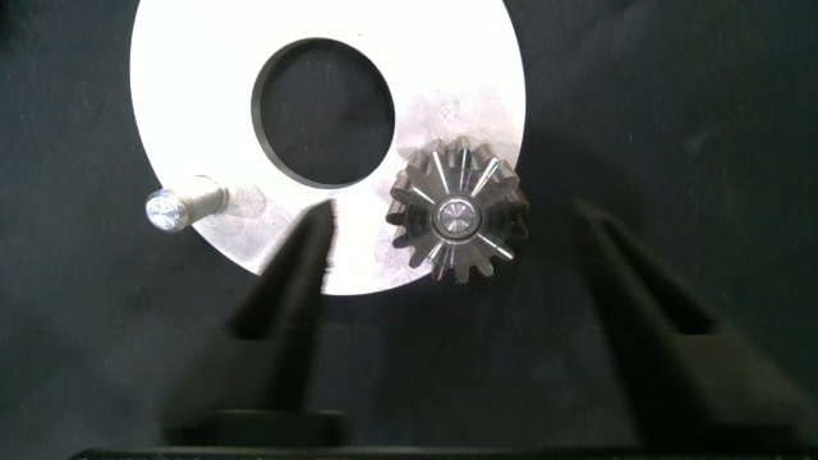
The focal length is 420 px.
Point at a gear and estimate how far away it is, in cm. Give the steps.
Location: (458, 208)
Endpoints: (412, 246), (511, 167)
Apparent size = sqrt((511 - 412)^2 + (246 - 167)^2) = 127 px
Physical size ≈ 3.5 cm
Distance = focal length * physical size / apparent size = 420 * 3.5 / 127 = 11.6 cm
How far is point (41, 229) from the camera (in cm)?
17.8
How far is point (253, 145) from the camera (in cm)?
14.9
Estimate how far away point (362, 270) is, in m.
0.161
